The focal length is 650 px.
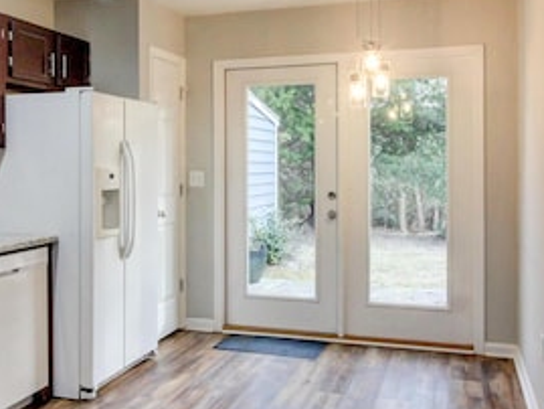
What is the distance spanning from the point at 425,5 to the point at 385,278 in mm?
1935

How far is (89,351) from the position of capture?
3595mm

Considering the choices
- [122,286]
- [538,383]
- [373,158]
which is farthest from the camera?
[373,158]

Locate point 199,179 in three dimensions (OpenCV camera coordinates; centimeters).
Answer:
(-56, -20, 497)

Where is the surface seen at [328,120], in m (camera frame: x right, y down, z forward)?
(0.41, -0.61, 4.72)

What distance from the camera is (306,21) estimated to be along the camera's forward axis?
15.5 feet

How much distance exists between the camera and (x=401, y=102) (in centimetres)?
459

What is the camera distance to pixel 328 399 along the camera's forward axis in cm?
363

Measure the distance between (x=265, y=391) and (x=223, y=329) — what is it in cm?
134

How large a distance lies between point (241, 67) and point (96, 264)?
199 cm

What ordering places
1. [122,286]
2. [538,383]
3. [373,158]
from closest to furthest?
[538,383], [122,286], [373,158]

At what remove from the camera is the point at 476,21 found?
441cm

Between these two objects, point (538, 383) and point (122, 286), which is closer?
point (538, 383)

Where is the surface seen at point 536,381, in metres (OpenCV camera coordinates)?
(1.31, 0.87, 3.30)

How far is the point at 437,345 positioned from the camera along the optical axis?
4.64 m

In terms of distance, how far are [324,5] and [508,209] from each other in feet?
6.29

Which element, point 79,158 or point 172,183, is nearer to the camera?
point 79,158

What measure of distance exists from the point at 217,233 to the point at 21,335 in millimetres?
1846

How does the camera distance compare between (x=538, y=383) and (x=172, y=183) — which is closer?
(x=538, y=383)

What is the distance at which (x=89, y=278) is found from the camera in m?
3.60

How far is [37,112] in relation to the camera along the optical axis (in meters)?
3.63

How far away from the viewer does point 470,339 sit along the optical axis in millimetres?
4572

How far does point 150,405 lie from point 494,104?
2.90 m
